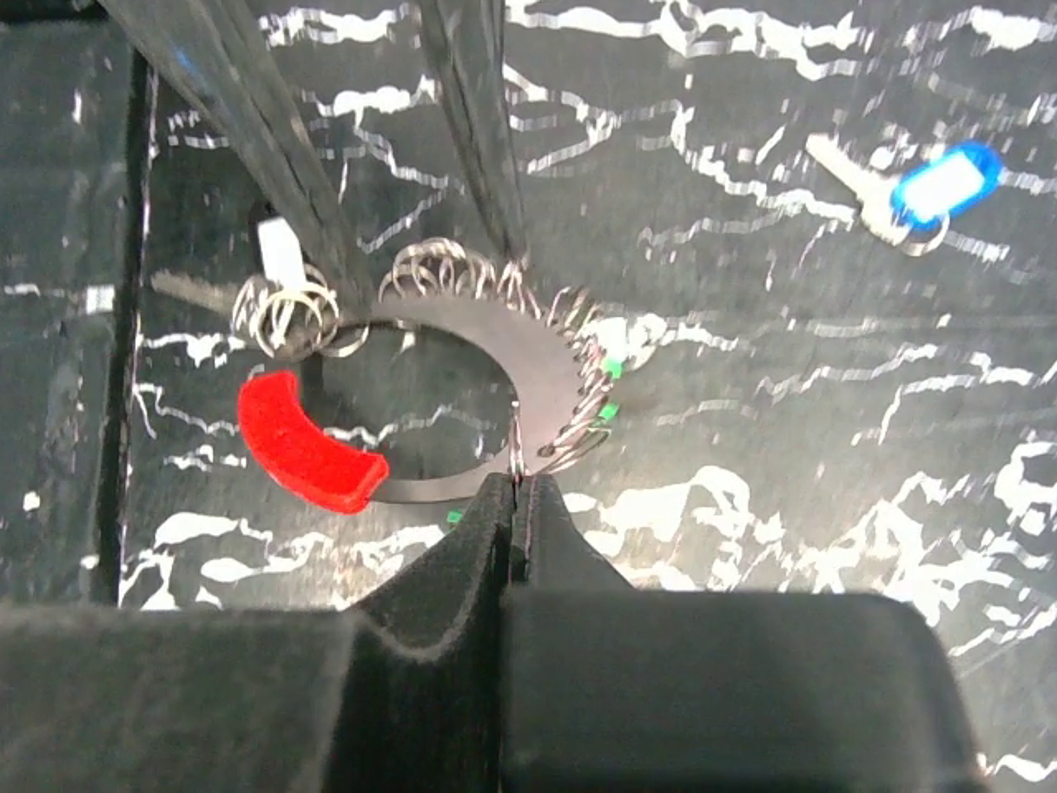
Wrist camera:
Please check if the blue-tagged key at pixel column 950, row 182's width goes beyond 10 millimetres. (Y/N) Y.
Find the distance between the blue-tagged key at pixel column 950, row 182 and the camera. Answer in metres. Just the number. 0.28
